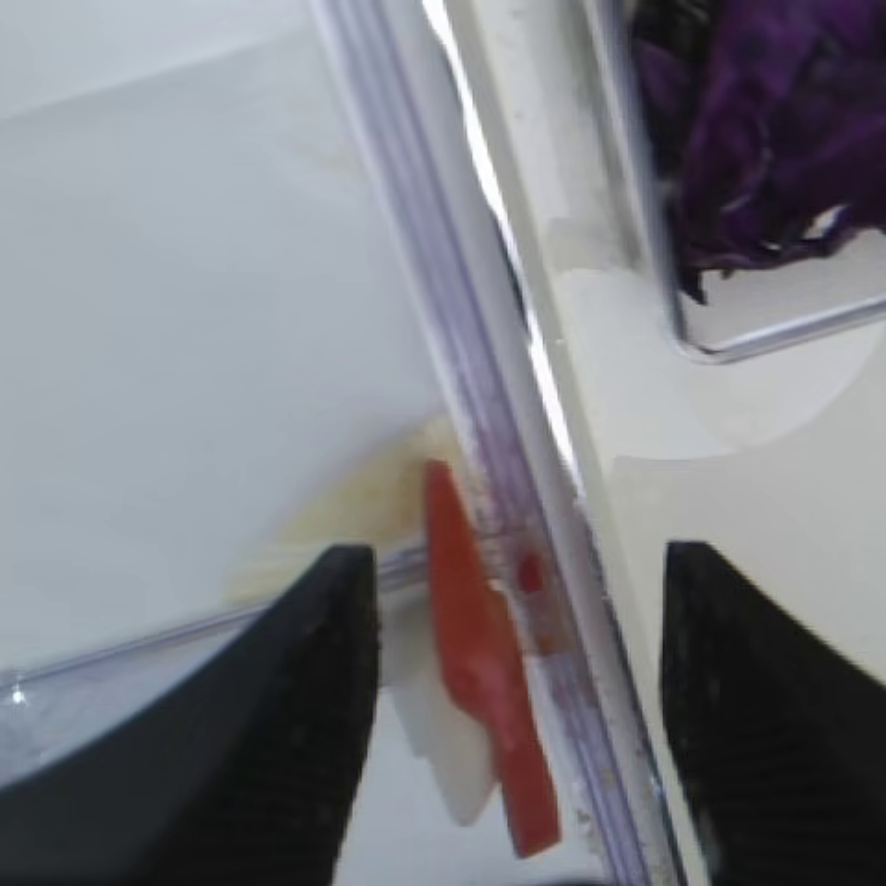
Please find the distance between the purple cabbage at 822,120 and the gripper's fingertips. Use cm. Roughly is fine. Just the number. 12
